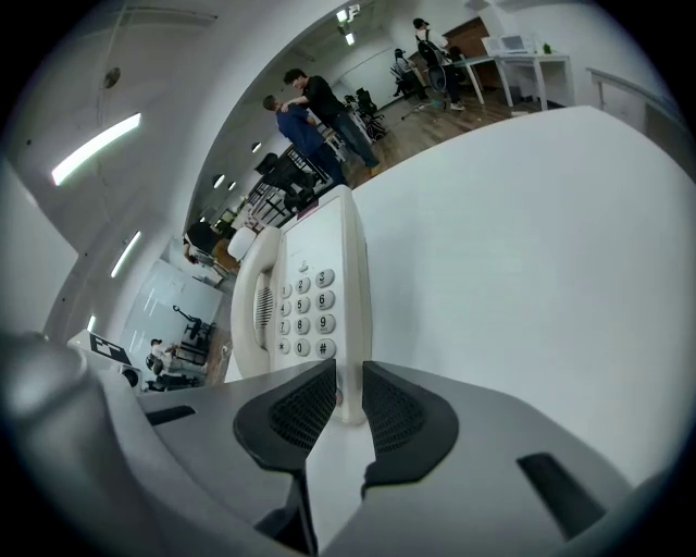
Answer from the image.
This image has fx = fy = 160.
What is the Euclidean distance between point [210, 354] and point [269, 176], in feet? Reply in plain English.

I get 12.9 ft.

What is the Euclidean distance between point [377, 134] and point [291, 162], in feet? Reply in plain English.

I get 6.9 ft.

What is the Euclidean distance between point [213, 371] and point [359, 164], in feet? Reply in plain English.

I get 15.5 ft.

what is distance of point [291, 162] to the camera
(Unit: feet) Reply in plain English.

5.7 ft from the camera.

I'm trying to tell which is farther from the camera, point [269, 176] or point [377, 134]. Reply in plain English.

It's point [377, 134].

